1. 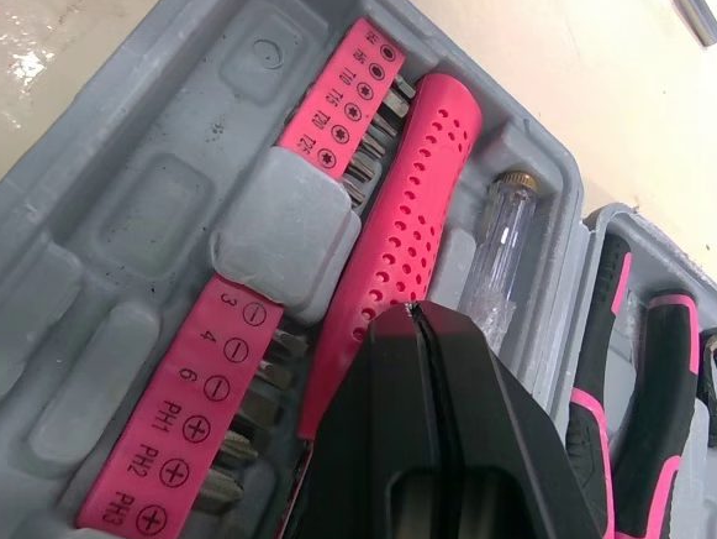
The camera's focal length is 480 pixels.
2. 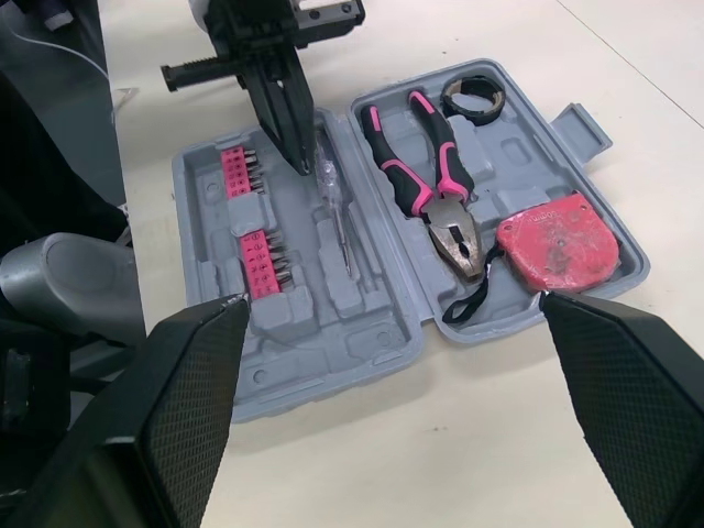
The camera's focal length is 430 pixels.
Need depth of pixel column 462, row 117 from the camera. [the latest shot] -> 11.8 inches.
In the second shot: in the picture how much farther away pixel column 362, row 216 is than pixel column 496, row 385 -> 1.6 inches.
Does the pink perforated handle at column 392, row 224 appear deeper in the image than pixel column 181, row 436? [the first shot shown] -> Yes.
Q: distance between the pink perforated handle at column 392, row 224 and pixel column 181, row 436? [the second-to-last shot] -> 2.4 inches.
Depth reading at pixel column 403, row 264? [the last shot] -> 9.7 inches.
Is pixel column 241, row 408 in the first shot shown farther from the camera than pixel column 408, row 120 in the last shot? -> No.
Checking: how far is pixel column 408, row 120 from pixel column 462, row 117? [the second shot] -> 1.5 inches.
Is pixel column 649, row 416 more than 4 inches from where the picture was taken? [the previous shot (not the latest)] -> Yes.
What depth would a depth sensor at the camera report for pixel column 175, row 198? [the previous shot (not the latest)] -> 3.7 inches.
